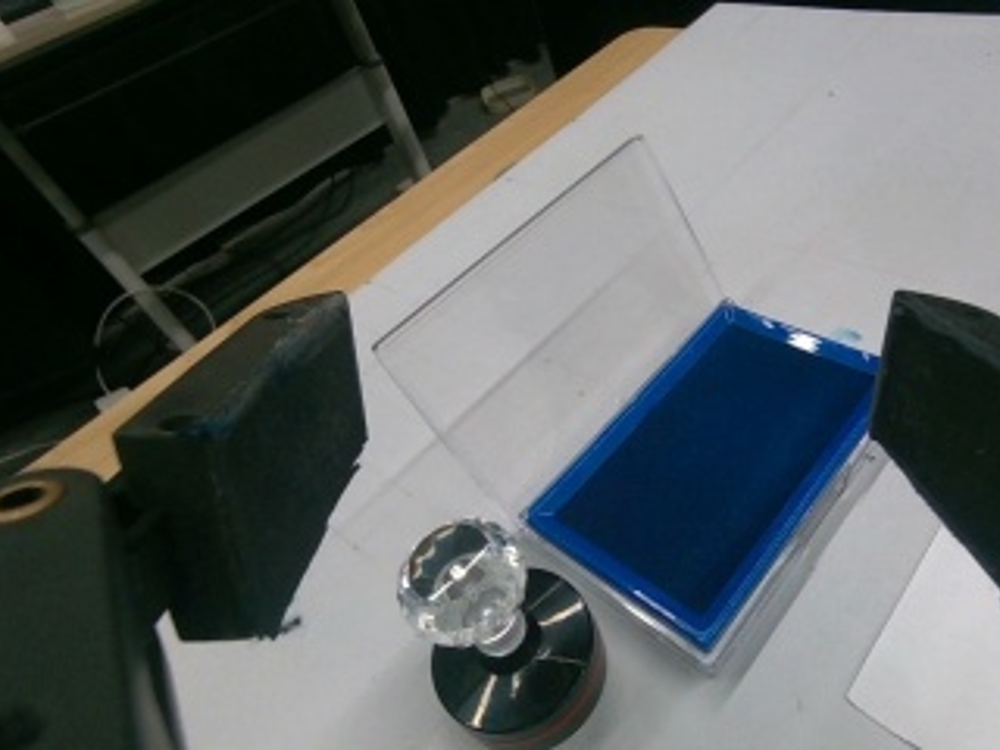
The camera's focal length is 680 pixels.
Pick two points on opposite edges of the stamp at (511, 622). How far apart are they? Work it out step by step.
Physical size ≈ 5.0 cm
Endpoints: (438, 695), (558, 576)
Size in the image = √((558 - 438)² + (695 - 576)²) = 169 px
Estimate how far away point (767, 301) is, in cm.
32.1
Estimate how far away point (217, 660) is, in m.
0.256
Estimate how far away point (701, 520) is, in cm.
23.3
